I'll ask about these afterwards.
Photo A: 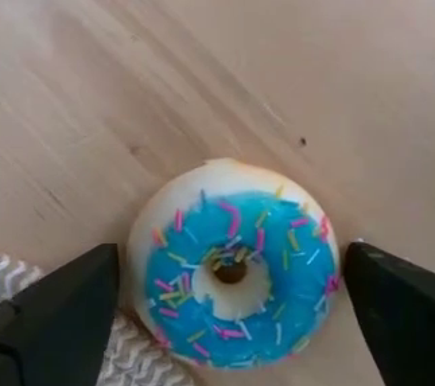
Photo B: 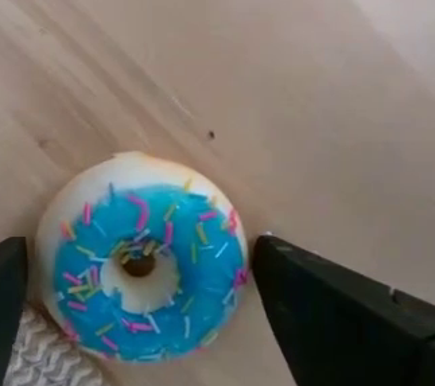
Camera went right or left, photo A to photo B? right
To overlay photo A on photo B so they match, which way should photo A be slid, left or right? left
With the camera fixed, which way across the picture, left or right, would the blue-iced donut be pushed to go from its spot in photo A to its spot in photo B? left
